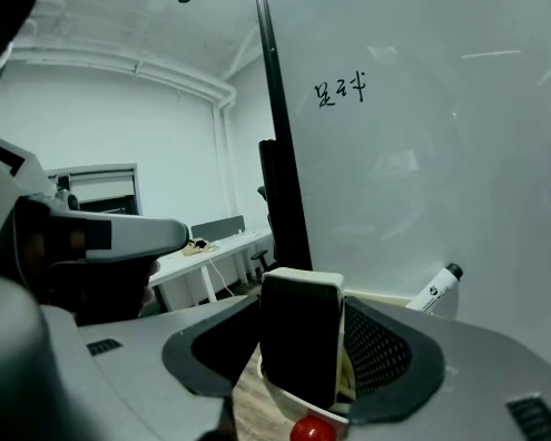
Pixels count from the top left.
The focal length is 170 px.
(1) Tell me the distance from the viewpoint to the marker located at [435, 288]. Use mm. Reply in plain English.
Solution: The depth of the marker located at [435, 288] is 85 mm.
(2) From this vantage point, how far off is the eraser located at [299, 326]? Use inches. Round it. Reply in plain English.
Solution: Looking through the camera, the eraser located at [299, 326] is about 4 in away.
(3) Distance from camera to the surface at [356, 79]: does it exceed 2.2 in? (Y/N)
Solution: Y
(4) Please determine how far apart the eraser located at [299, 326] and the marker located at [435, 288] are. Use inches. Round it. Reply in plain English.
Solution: Going straight from the eraser located at [299, 326] to the marker located at [435, 288] covers 4 in.
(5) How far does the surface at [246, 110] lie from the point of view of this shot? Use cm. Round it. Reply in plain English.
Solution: The z-distance from the camera to the surface at [246, 110] is 227 cm.
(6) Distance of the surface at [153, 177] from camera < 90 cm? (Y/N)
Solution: N
